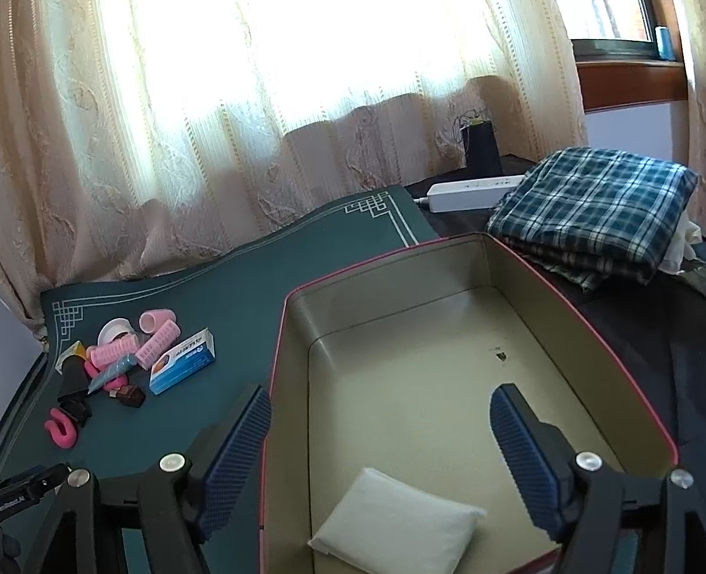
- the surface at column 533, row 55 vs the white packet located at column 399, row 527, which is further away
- The surface at column 533, row 55 is further away.
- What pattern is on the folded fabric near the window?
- A plaid pattern
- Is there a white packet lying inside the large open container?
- Yes, there is.
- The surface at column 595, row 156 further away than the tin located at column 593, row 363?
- Yes.
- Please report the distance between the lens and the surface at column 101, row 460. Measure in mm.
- The surface at column 101, row 460 sits about 277mm away.
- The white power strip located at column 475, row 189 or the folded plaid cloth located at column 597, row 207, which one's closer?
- The folded plaid cloth is nearer the lens.
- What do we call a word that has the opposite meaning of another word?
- An antonym
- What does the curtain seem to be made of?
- The curtain seems to be made of a thin, light-coloured fabric.
